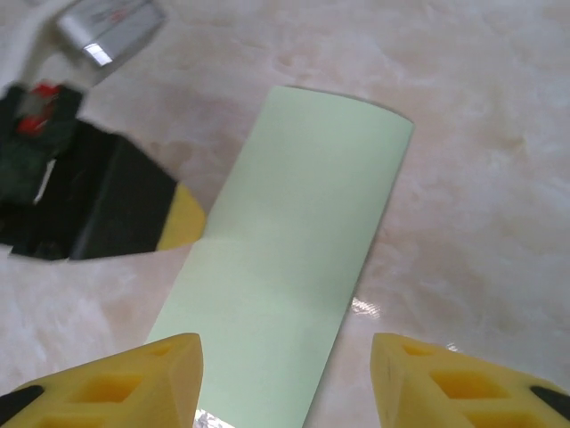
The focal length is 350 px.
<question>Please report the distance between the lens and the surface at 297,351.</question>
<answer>19.2 cm.</answer>
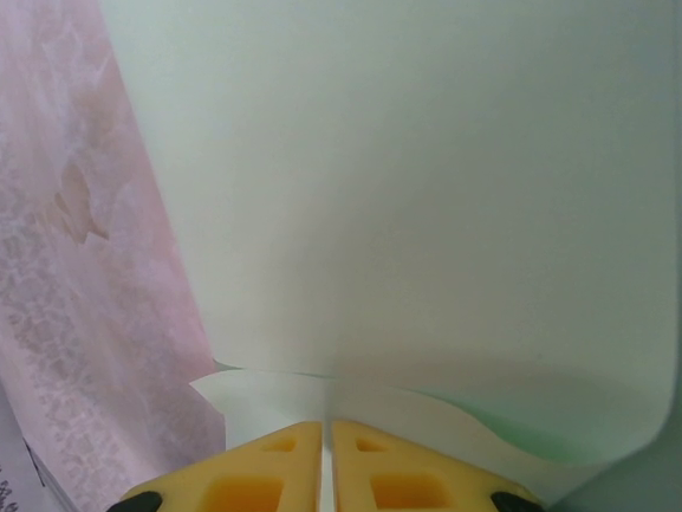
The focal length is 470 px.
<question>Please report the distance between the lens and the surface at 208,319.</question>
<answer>11.2 cm.</answer>
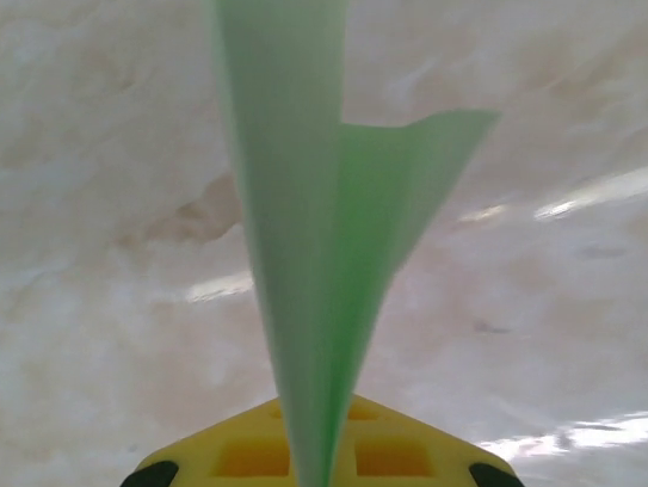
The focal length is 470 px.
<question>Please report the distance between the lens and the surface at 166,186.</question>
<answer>22.3 cm.</answer>
